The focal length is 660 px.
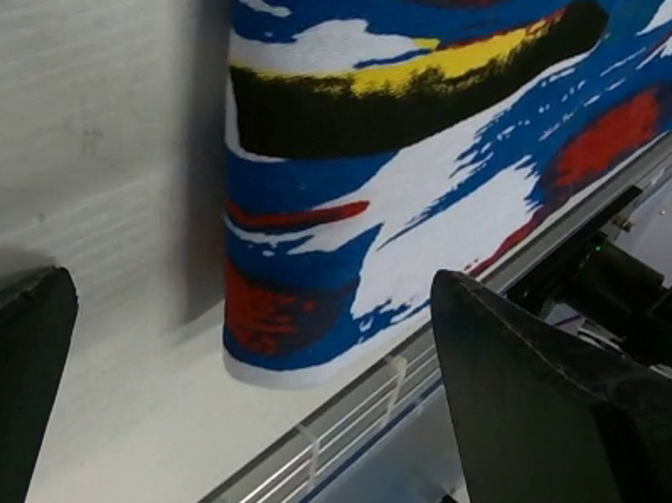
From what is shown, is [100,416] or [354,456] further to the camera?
[354,456]

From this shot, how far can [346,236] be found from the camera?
0.542ft

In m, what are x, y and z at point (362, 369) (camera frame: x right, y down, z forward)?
(0.013, 0.060, 0.347)

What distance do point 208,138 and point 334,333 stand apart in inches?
2.58

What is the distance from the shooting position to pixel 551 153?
0.777 feet

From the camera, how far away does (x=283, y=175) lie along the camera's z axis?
0.473 ft

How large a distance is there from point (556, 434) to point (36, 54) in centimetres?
10.0

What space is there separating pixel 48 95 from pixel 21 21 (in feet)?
0.05

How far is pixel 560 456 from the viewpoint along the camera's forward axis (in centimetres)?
8.8

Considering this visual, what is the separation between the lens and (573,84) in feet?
0.72

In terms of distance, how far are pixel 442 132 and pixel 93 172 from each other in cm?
8.4

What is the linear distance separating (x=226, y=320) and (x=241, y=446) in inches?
4.87

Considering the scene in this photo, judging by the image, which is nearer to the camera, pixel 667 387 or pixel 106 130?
pixel 667 387

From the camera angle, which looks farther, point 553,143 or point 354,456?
point 354,456

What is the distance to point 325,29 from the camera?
0.407 feet

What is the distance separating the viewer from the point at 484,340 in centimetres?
11.7

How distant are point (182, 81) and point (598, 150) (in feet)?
0.63

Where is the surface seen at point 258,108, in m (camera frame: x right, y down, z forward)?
(-0.016, -0.029, 0.134)

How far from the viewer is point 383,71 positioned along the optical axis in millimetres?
137

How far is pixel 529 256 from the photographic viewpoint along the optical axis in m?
0.47

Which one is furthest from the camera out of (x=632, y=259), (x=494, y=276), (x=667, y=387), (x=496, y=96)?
(x=632, y=259)

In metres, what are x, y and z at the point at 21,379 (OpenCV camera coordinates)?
(-0.059, 0.024, 0.120)

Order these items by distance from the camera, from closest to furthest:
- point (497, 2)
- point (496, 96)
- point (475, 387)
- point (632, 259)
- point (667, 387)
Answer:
point (667, 387) < point (475, 387) < point (497, 2) < point (496, 96) < point (632, 259)
